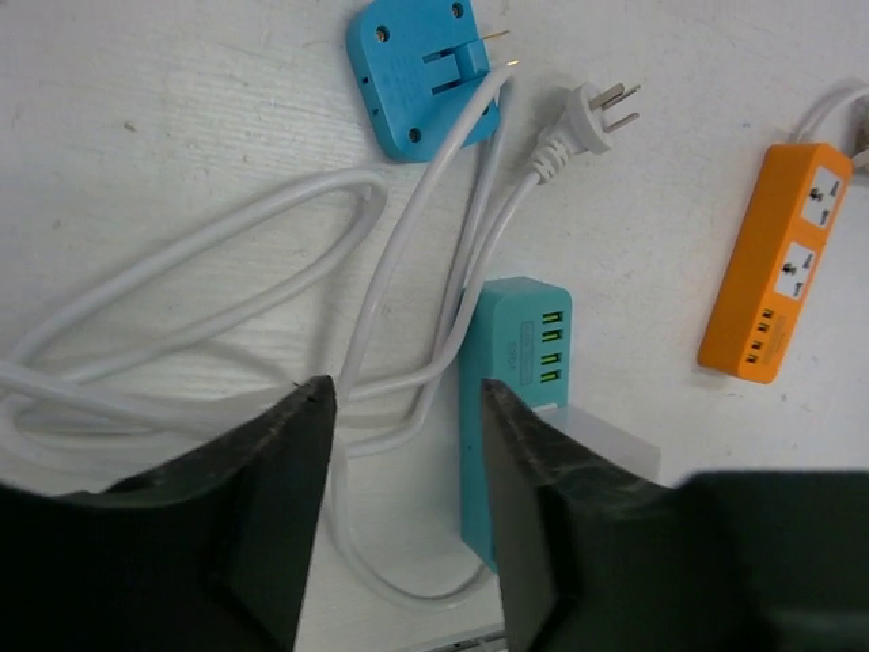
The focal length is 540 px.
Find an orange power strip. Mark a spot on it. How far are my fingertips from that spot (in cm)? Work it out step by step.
Where the fingertips would meet: at (405, 391), depth ≈ 14.9 cm
Orange power strip: at (782, 279), depth ≈ 34.6 cm
Forward = object depth - fingertip depth = 34.6 - 14.9 = 19.7 cm
Right of the fingertips ≈ 24.1 cm
Down from the fingertips ≈ -5.1 cm
Total distance = sqrt(forward^2 + right^2 + down^2) = sqrt(19.7^2 + 24.1^2 + (-5.1)^2) = 31.5 cm
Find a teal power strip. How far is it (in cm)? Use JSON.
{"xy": [513, 337], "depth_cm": 25.6}
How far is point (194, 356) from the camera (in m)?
0.221
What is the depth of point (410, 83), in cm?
21.8
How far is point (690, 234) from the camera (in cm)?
34.0
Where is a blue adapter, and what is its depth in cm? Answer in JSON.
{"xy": [422, 69], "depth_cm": 21.9}
